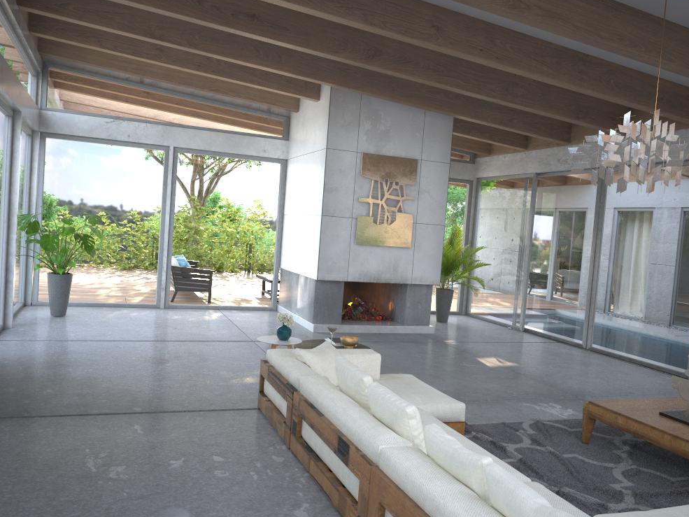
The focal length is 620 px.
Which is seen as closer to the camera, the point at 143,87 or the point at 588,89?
the point at 588,89

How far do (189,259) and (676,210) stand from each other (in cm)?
737

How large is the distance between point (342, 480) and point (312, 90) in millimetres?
7000

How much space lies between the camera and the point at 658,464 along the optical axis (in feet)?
14.7

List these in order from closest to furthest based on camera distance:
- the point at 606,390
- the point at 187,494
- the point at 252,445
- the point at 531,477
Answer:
the point at 187,494
the point at 531,477
the point at 252,445
the point at 606,390

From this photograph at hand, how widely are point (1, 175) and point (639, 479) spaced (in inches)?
282

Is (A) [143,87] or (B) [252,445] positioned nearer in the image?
(B) [252,445]

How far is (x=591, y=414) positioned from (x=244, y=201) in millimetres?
7323

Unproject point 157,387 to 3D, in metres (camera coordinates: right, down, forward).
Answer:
(-1.68, 1.16, 5.58)

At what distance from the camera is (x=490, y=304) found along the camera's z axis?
11.6m

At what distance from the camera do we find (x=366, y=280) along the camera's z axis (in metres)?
9.32

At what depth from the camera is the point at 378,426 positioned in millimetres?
3236

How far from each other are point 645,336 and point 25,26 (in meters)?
8.88

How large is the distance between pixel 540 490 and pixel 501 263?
337 inches

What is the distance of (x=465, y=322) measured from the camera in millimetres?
11368

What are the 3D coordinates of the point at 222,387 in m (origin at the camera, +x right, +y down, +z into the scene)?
(-1.13, 1.19, 5.75)

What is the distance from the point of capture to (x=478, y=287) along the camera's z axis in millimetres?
12054

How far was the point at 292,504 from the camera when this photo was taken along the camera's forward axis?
3.45 metres

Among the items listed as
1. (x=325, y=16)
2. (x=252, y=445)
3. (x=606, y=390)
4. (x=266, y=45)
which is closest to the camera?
(x=252, y=445)

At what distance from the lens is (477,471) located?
254 centimetres

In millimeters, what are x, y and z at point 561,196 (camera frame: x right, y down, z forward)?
(3529, -1002, 10088)

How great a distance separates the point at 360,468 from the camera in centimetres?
310

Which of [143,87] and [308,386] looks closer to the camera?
[308,386]
